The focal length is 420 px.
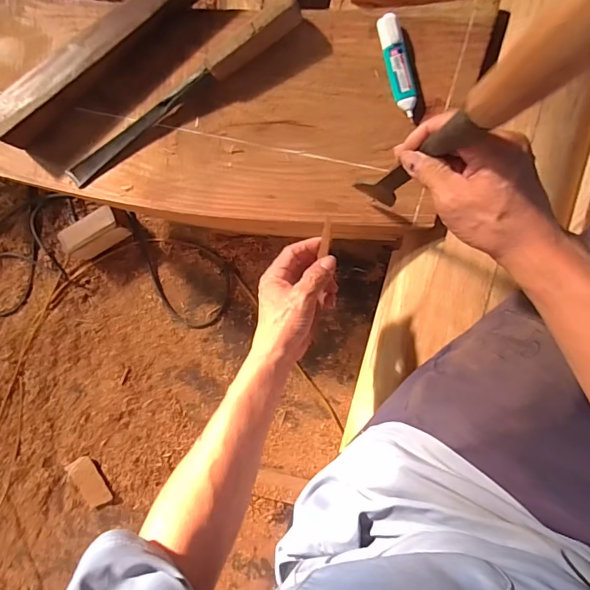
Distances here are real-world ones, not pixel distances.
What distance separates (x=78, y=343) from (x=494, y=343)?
85.4 centimetres

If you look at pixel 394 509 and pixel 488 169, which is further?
pixel 394 509

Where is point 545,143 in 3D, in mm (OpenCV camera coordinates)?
(282, -171, 485)

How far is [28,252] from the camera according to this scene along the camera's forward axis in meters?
0.920

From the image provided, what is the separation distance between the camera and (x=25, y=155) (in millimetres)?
543

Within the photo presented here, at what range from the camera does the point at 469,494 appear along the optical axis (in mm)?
341

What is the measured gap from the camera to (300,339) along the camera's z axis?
16.67 inches

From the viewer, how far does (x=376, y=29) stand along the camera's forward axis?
497 millimetres

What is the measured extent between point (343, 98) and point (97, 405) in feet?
2.676

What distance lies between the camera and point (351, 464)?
0.390m

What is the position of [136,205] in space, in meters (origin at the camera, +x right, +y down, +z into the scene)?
(-0.210, -0.119, 0.542)

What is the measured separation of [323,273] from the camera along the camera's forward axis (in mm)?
436

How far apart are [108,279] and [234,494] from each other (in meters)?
0.672

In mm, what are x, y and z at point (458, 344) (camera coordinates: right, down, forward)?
(165, 50, 429)

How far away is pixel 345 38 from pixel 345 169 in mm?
155

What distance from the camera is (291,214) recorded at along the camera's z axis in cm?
52.3

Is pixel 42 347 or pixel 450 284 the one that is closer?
pixel 450 284

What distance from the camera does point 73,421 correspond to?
0.930 metres

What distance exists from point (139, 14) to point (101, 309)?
605 millimetres

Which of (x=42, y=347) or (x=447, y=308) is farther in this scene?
(x=42, y=347)

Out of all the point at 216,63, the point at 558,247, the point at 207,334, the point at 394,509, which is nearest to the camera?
the point at 558,247

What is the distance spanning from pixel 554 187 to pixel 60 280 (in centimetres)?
92.9

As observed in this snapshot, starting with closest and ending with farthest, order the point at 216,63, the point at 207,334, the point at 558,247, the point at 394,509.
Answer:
the point at 558,247 → the point at 394,509 → the point at 216,63 → the point at 207,334
